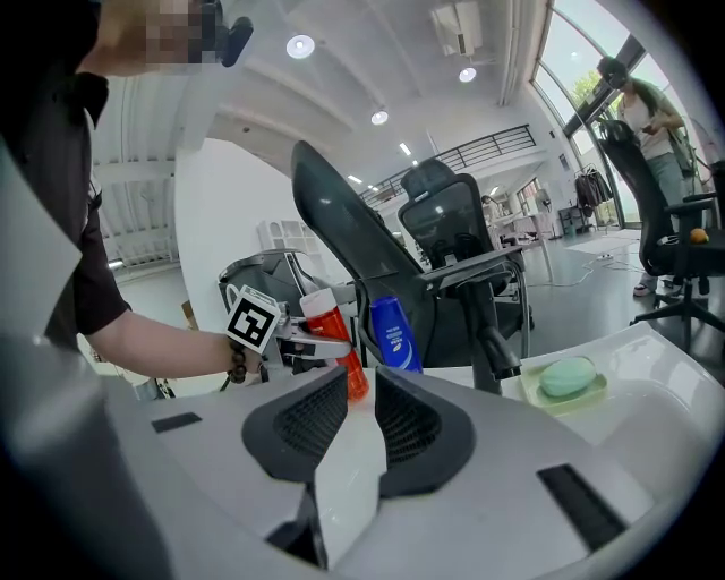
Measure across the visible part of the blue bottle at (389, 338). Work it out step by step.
Actual span ≈ 5.3 cm
Endpoints: (376, 342), (412, 331)
Span in pixels = sqrt((412 - 376)^2 + (342 - 331)^2) = 38 px
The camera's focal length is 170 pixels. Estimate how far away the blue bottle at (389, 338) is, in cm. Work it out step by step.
Distance = focal length * actual span / span in pixels = 170 * 5.3 / 38 = 23.7 cm
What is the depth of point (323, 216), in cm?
42.7
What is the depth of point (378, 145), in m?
4.743
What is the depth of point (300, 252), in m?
1.392
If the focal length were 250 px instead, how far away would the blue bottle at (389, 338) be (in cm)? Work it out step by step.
Distance = focal length * actual span / span in pixels = 250 * 5.3 / 38 = 34.9 cm
